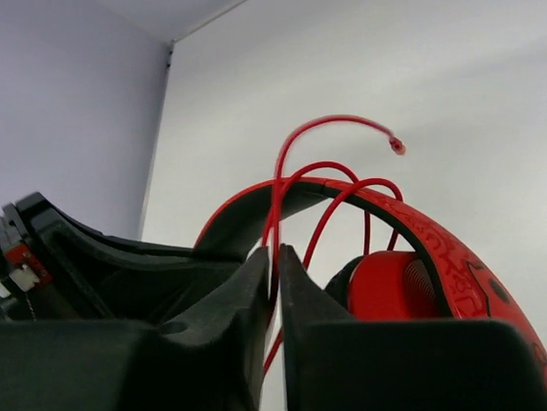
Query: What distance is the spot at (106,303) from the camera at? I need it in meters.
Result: 0.180
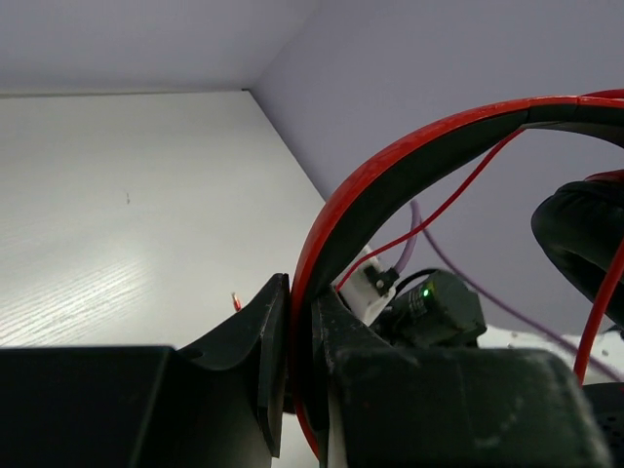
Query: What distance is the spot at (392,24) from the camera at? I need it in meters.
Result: 0.742
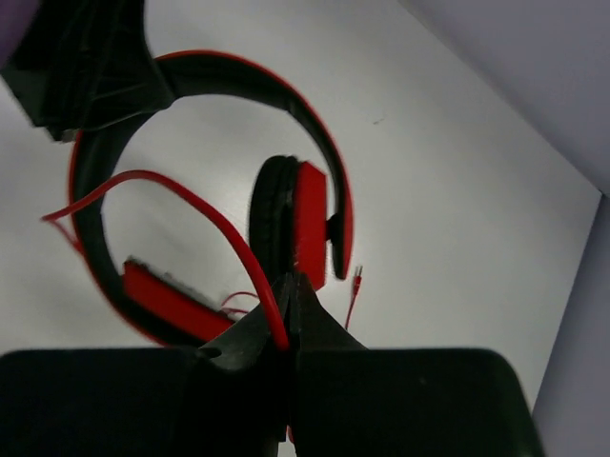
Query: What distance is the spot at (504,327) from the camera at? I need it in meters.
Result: 0.575
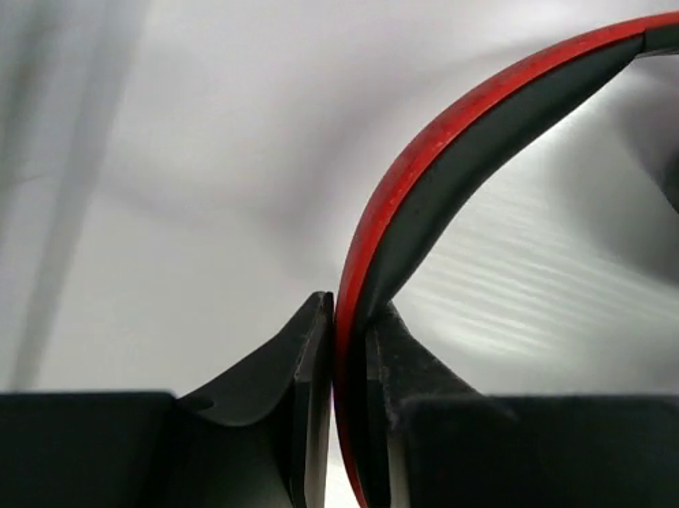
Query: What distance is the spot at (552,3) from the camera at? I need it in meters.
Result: 0.155
